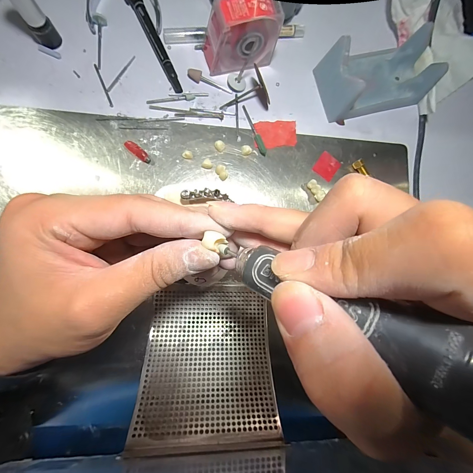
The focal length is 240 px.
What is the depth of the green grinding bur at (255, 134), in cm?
23.2
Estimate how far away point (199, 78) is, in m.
0.228
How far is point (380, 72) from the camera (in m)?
0.212
